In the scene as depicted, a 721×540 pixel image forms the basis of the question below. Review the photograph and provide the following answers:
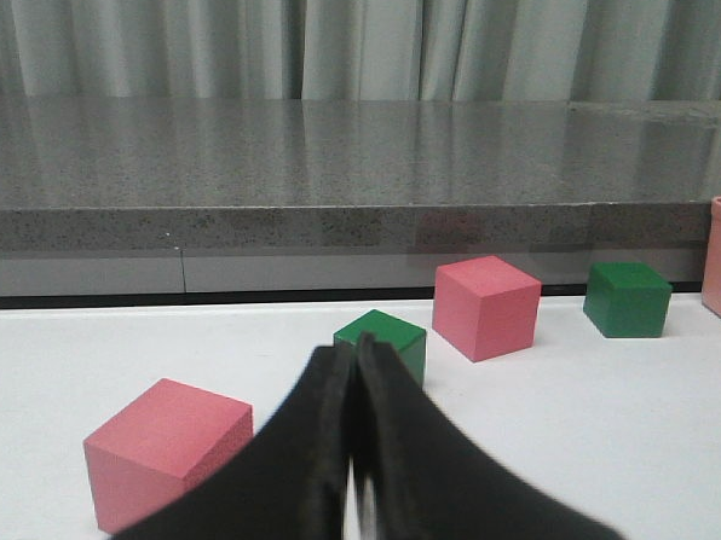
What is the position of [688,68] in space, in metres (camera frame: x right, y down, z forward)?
(0.647, -0.398, 1.172)

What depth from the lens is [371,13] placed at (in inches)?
42.05

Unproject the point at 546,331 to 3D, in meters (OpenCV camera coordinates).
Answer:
(0.163, 0.054, 0.527)

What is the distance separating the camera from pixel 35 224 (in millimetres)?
511

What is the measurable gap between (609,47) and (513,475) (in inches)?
50.71

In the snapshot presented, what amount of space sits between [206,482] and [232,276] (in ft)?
1.65

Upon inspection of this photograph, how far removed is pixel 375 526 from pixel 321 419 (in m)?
0.02

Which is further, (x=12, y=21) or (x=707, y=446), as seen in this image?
(x=12, y=21)

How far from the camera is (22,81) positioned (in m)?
1.12

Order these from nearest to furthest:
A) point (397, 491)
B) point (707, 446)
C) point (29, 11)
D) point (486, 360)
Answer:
point (397, 491), point (707, 446), point (486, 360), point (29, 11)

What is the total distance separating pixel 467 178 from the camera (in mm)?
617

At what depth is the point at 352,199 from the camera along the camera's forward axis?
54.3 cm

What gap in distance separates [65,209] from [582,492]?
0.45m

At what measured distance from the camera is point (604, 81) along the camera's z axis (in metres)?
1.20

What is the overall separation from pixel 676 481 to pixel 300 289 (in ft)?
1.12

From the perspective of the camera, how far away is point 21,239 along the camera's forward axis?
0.52 metres

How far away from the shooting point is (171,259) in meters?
0.55

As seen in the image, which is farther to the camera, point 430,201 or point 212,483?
point 430,201

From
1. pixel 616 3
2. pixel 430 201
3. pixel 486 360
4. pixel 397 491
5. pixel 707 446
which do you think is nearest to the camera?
pixel 397 491

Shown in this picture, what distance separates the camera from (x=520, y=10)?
1.13 m

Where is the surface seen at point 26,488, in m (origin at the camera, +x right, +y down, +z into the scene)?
(-0.196, 0.128, 0.353)

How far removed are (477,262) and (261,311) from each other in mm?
201

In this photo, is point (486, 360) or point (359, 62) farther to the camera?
point (359, 62)
